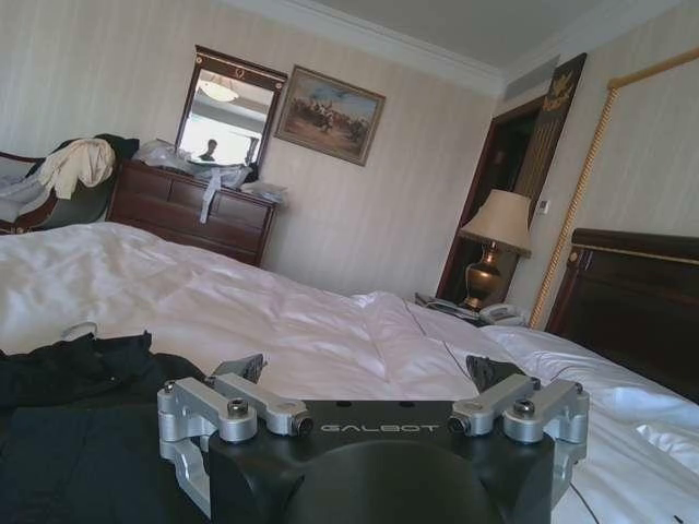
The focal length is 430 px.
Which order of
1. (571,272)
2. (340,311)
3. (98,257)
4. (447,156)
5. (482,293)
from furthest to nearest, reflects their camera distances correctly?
(447,156) → (482,293) → (571,272) → (340,311) → (98,257)

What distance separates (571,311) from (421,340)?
1.272 m

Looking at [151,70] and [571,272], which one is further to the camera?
[151,70]

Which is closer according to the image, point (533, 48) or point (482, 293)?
point (482, 293)

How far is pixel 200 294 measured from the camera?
1151mm

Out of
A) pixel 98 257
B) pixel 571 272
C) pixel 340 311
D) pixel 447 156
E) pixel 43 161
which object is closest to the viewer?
pixel 98 257

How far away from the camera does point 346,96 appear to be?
3.635 metres

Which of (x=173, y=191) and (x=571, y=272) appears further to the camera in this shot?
(x=173, y=191)

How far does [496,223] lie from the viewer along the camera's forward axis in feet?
8.021

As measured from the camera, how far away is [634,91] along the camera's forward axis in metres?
2.071

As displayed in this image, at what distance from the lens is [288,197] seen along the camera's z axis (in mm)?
3712

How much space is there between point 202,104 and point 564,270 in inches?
116.74

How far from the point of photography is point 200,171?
320.6 cm

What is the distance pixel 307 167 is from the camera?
12.117 feet

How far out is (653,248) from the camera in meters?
1.617

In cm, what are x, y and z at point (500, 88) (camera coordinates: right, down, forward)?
(138.3, -154.6, 374.6)

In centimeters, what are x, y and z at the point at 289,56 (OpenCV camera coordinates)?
(-44.9, -173.8, 355.5)

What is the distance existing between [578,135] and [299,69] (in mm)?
2242

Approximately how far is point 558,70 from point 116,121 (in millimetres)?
3353

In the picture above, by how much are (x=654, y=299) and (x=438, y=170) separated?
244.4cm

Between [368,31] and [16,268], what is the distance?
3.449 m

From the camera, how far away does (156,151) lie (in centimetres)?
314.3

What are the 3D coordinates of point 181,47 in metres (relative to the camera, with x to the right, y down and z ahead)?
(-1.319, -1.768, 3.461)
